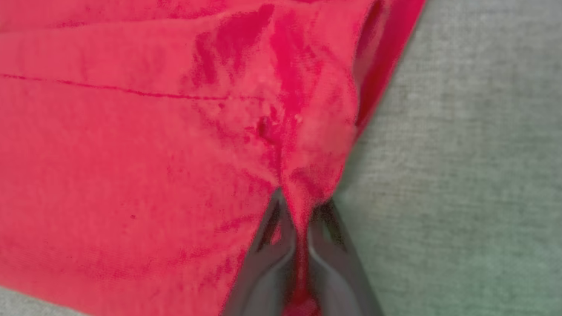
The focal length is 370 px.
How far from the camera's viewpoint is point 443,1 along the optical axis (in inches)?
3.40

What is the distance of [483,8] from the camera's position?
8.4cm

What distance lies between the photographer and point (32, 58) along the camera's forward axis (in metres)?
0.121

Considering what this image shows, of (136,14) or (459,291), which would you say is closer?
(459,291)

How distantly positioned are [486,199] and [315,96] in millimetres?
47

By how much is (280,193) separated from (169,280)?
4.4 cm

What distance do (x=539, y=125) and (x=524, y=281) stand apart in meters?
0.036

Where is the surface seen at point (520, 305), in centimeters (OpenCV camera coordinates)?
(5.6, 3.5, 8.0)

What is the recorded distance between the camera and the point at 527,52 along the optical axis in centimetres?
8.1

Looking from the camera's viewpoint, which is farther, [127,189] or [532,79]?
[127,189]

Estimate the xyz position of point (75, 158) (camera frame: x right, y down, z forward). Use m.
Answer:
(-0.065, 0.000, 0.116)

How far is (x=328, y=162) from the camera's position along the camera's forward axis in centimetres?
8.9

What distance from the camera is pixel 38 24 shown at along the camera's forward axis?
12.3 cm

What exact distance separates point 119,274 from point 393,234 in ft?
0.271

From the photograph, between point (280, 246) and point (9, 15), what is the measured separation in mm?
125

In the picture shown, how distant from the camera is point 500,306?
0.081 meters

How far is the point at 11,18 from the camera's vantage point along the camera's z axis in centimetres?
12.7

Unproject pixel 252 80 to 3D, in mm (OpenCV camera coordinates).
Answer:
(-8, -21, 99)

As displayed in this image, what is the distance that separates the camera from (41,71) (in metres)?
0.120
